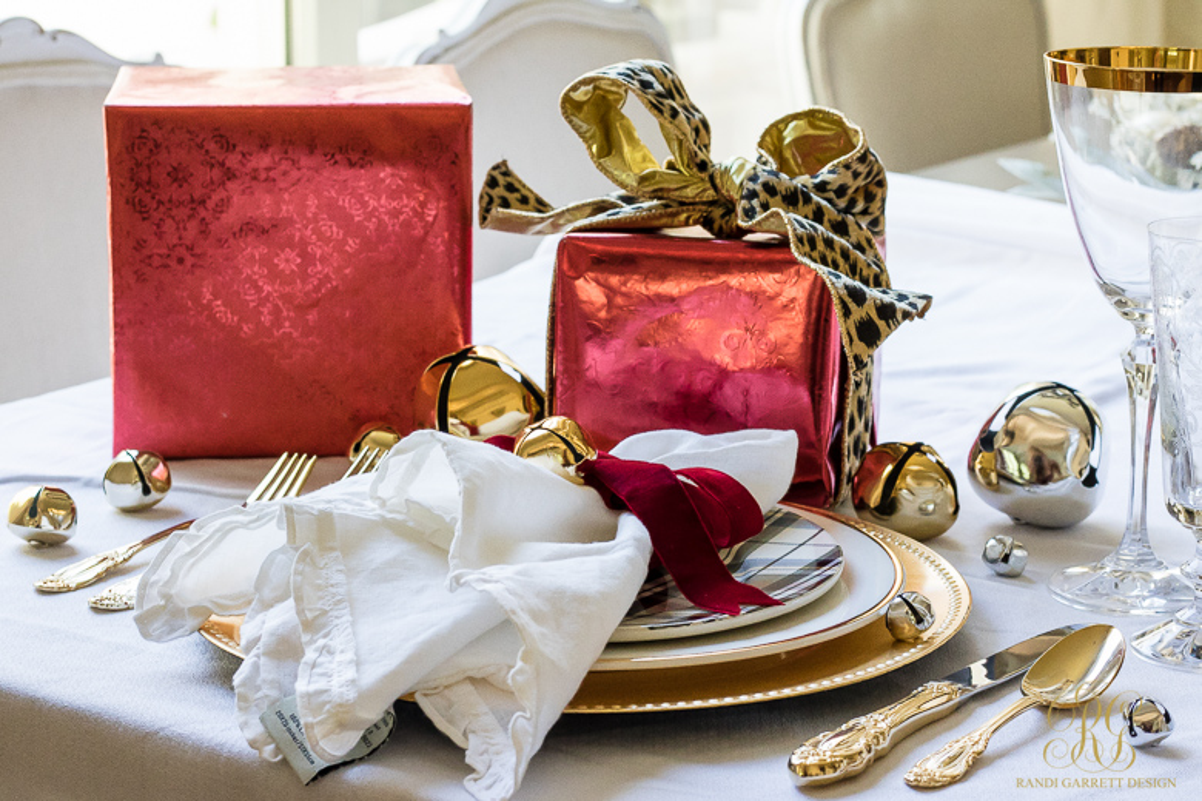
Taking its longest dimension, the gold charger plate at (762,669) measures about 32 cm.
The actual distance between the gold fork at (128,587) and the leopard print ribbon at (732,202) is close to 39 cm.
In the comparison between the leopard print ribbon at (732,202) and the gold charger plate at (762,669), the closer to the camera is the gold charger plate.
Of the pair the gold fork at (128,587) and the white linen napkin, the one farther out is the gold fork.
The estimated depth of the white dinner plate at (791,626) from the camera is 82 cm.
